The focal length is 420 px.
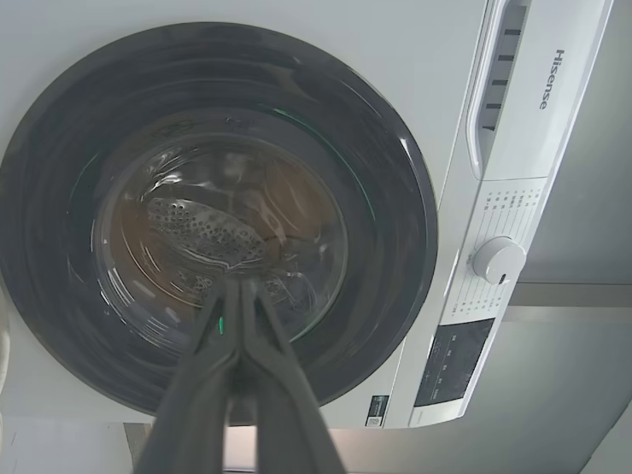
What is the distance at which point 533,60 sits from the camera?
41.5 cm

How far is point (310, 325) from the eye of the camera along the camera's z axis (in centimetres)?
50.3

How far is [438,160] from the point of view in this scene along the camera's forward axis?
17.09 inches

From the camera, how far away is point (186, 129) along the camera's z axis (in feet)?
1.28

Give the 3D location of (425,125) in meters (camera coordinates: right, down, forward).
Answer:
(0.099, -0.102, 0.411)

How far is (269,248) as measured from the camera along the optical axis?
0.48m

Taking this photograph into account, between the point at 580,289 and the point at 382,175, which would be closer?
the point at 382,175

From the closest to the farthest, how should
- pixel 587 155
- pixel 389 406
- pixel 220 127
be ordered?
pixel 220 127, pixel 389 406, pixel 587 155

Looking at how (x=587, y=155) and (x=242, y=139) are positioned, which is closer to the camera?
(x=242, y=139)

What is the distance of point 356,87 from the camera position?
0.36 meters

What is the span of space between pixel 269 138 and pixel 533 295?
1441mm

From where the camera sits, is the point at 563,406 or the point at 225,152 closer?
the point at 225,152

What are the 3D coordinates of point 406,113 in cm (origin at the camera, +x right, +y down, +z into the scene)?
(7.9, -11.2, 40.0)

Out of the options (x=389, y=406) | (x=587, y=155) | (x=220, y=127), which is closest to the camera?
(x=220, y=127)

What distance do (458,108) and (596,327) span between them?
1.53 meters

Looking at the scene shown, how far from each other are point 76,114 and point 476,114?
364 millimetres

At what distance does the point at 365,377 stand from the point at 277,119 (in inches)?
12.47

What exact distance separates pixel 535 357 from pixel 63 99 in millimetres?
1739

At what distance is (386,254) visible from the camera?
0.45 m

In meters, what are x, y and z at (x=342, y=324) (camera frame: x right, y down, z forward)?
(0.029, 0.102, 0.496)

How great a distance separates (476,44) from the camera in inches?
15.22

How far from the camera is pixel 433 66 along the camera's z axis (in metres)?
0.39

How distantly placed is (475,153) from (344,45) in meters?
0.17
